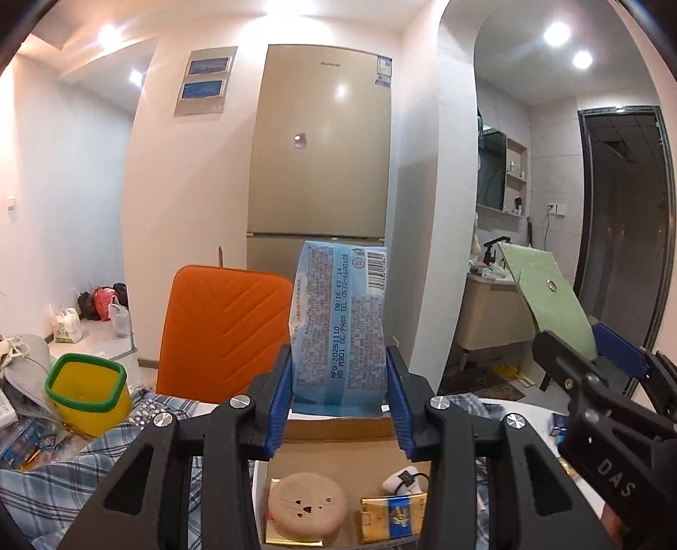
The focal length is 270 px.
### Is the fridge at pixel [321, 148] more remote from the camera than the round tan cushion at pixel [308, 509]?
yes

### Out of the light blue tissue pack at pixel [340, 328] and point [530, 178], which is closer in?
the light blue tissue pack at pixel [340, 328]

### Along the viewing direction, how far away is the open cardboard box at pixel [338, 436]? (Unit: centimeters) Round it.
approx. 32 cm

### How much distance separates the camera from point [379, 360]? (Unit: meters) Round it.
approx. 0.11 m

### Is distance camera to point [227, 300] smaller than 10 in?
no

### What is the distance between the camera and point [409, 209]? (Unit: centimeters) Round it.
approx. 134 cm

